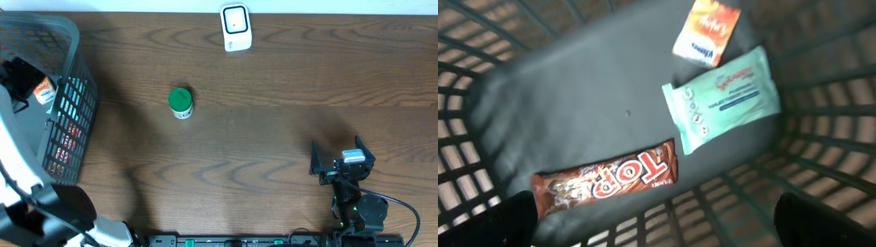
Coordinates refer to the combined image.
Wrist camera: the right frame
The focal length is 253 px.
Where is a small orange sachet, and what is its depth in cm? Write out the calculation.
Position in the image: (707, 27)
Opposite edges: (693, 60), (720, 2)
Span in pixels = √((720 - 693)² + (60 - 2)²) = 64 px
Real span ≈ 7.2 cm
Depth = focal length × real span / span in pixels = 253 × 7.2 / 64 = 28.5 cm
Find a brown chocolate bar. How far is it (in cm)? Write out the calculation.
Position in the image: (604, 188)
Opposite edges: (535, 197), (677, 160)
Span in pixels = √((677 - 535)² + (197 - 160)²) = 147 px
Real span ≈ 17.0 cm
Depth = focal length × real span / span in pixels = 253 × 17.0 / 147 = 29.3 cm
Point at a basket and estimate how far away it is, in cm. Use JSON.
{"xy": [458, 30], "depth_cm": 21.1}
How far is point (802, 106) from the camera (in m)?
0.262
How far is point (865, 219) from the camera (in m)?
0.156
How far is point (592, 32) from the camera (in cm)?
30.3
